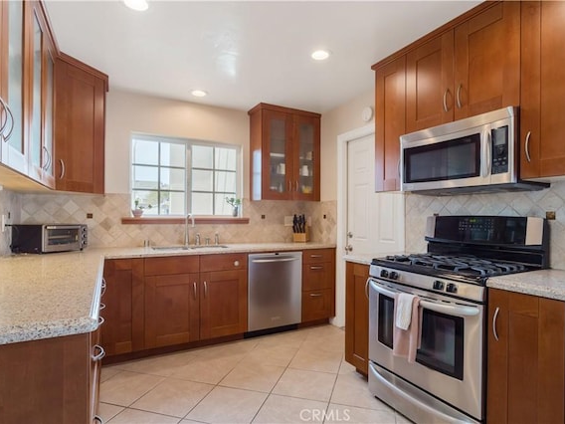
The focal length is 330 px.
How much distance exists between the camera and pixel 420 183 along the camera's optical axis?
222 centimetres

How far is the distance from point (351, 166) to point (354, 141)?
0.27 metres

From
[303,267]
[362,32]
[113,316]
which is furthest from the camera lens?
[303,267]

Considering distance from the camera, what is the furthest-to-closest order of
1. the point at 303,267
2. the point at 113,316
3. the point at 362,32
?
the point at 303,267
the point at 113,316
the point at 362,32

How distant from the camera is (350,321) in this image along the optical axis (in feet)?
8.41

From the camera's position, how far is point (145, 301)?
9.41 feet

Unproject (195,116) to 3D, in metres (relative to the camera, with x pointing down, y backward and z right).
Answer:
(-1.06, -3.72, -0.97)

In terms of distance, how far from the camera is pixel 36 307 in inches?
42.5

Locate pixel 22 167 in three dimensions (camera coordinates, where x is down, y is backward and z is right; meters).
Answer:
(-0.21, -1.56, -1.21)

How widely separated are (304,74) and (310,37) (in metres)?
0.61

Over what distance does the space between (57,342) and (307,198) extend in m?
3.24

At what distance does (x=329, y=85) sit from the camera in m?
3.14

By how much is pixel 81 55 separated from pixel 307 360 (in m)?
3.07

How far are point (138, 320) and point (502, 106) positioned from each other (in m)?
3.06

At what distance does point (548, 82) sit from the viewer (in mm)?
1599

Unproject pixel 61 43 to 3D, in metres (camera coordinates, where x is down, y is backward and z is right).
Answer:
(-1.23, -2.44, -1.61)

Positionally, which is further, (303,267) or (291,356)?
(303,267)

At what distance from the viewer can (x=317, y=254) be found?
11.9 feet

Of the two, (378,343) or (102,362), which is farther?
(102,362)

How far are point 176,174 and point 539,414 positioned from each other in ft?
11.6

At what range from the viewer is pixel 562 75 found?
5.09 feet

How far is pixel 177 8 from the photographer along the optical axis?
1.99m

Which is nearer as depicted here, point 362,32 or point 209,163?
point 362,32
